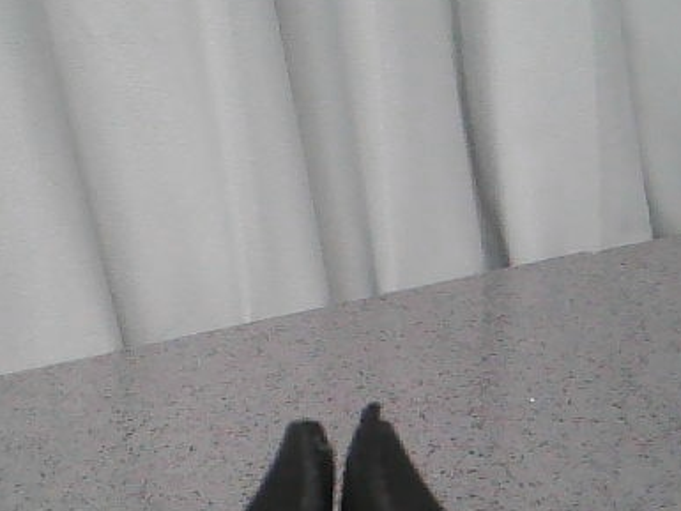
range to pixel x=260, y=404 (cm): 54
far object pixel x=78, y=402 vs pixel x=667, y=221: pixel x=667, y=221
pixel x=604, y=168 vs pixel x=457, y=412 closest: pixel x=457, y=412
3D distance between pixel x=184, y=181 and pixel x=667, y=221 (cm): 43
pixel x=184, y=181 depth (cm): 62
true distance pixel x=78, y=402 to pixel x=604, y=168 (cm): 43
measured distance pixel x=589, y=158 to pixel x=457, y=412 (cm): 28
